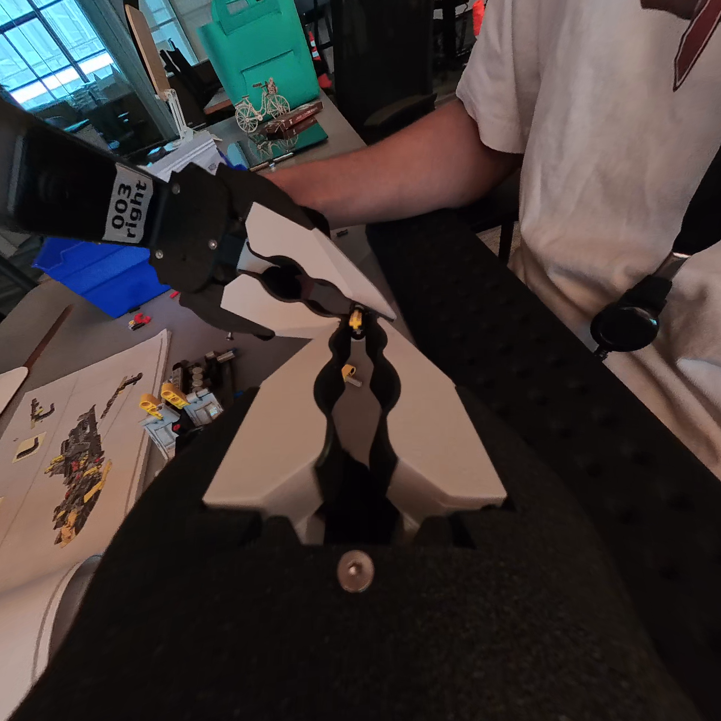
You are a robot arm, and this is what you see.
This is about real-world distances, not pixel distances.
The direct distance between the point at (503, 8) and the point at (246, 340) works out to 35.6 centimeters.
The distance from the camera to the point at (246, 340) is 32.7 centimeters.
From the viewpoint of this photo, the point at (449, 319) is 24.2 centimeters away.
